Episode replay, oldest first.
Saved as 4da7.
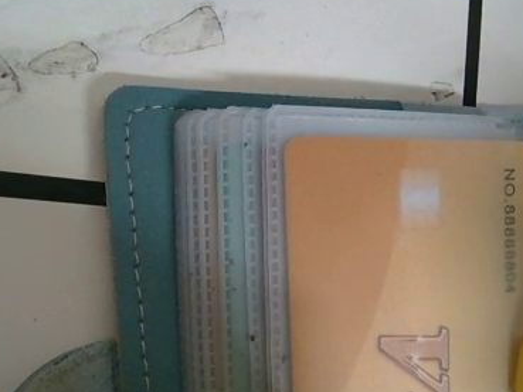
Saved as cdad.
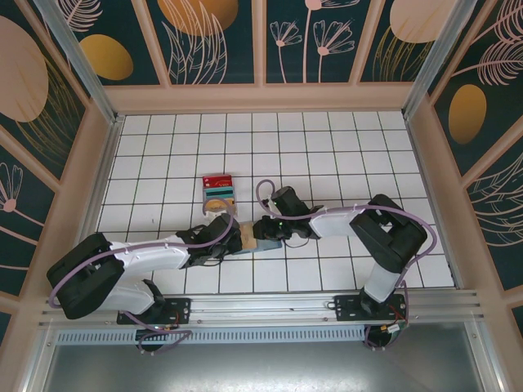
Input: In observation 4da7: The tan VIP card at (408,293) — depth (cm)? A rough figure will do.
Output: 10 centimeters.
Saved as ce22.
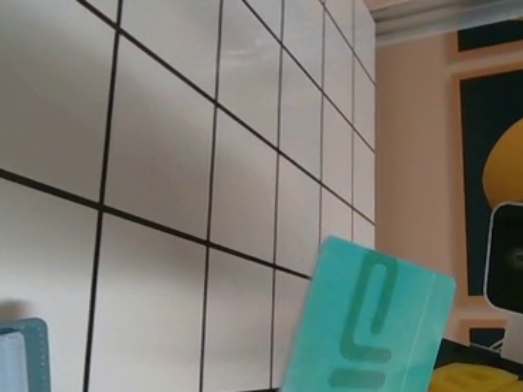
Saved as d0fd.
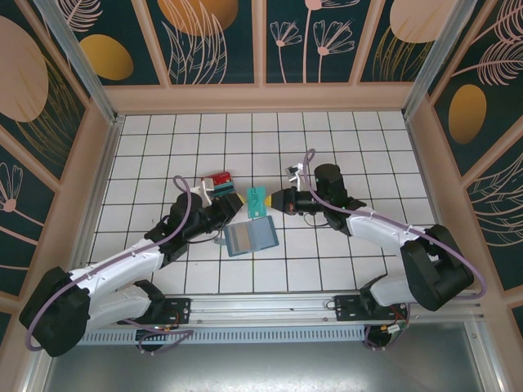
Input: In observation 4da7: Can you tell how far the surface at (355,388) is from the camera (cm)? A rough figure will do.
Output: 9 centimeters.
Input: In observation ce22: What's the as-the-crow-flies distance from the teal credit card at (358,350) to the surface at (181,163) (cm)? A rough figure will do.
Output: 25 centimeters.
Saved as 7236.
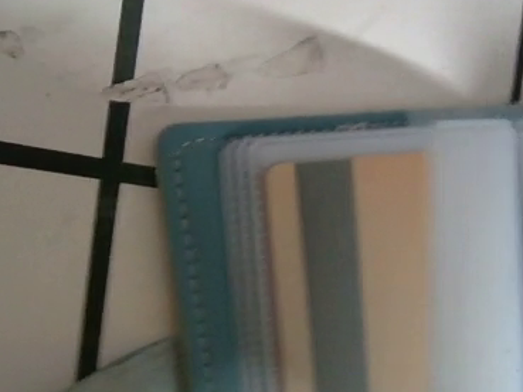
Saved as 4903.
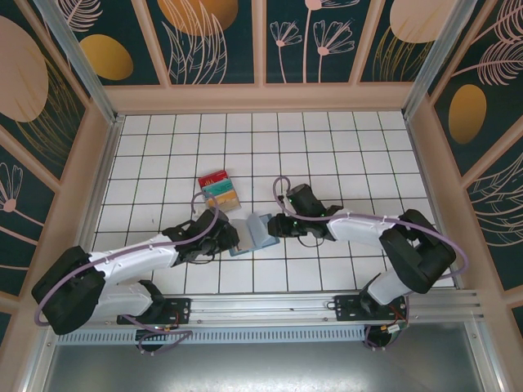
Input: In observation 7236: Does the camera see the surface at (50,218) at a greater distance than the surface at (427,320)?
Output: No.
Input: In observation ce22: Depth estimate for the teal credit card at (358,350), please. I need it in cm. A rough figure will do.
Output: 12 centimeters.
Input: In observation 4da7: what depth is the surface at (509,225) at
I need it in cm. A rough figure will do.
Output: 11 centimeters.
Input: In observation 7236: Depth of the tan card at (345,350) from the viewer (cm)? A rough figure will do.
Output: 12 centimeters.
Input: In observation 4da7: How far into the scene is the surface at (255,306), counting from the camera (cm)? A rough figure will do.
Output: 9 centimeters.
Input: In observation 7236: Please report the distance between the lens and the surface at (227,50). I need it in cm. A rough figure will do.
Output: 12 centimeters.
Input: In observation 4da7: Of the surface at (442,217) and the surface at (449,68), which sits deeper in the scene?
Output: The surface at (449,68).
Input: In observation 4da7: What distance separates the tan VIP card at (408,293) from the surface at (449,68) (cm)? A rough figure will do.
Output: 5 centimeters.
